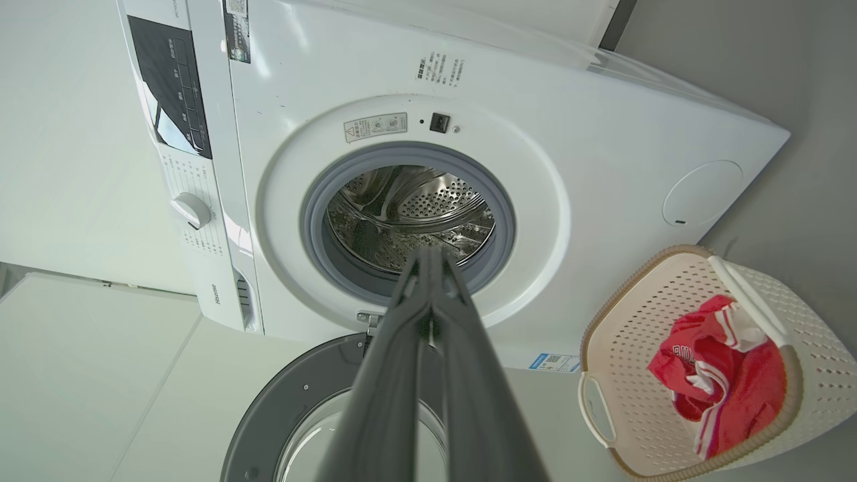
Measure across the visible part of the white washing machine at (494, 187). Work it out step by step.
Physical size: about 82.1 cm
Edges: (157, 147), (720, 214)
Size in the image = sqrt((720 - 157)^2 + (214 - 147)^2) = 567 px
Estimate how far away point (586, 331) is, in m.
0.580
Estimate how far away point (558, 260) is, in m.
0.550
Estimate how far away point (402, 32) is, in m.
0.341
